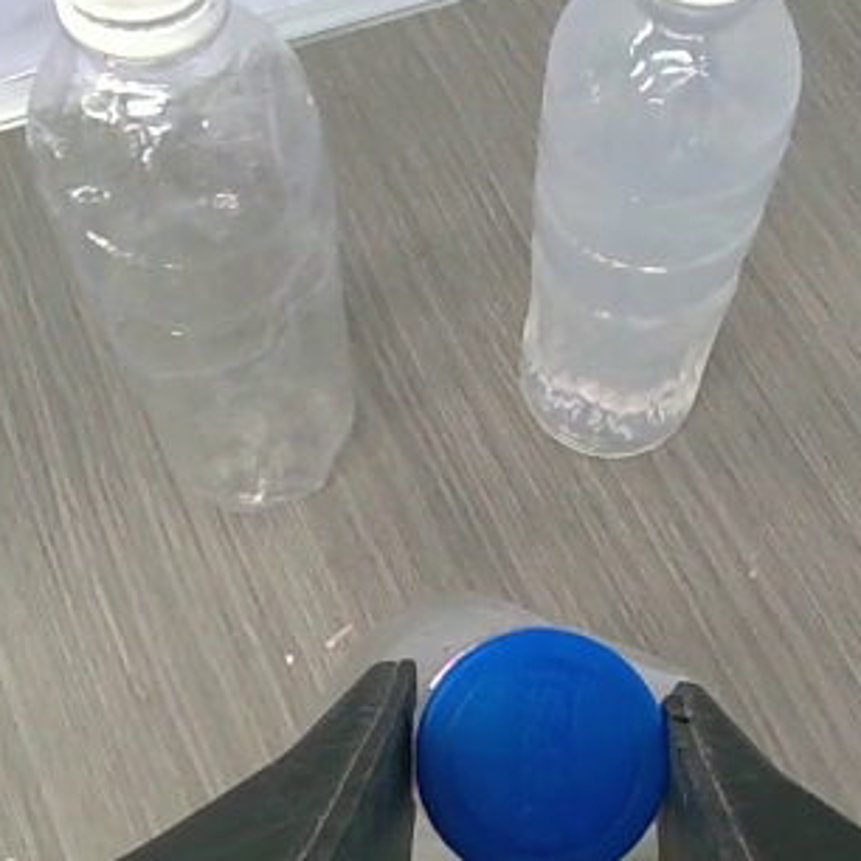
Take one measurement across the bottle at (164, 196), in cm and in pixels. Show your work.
Actual size ~ 6.2 cm
Endpoints: (54, 222), (325, 159)
Size in pixels = sqrt((325 - 54)**2 + (222 - 159)**2) = 278 px
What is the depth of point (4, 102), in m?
0.427
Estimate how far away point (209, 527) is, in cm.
37.4
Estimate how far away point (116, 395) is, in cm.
38.7
